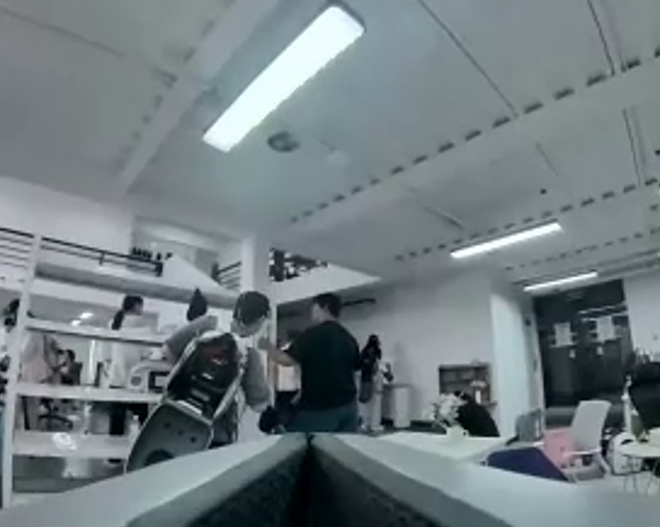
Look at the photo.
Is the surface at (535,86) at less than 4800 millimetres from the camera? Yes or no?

yes

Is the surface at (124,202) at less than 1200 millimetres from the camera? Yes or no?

no

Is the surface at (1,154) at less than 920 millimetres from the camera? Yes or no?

no

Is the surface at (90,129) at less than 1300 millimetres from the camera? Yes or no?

no

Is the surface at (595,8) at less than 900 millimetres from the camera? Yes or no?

no

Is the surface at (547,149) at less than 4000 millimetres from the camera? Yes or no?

yes

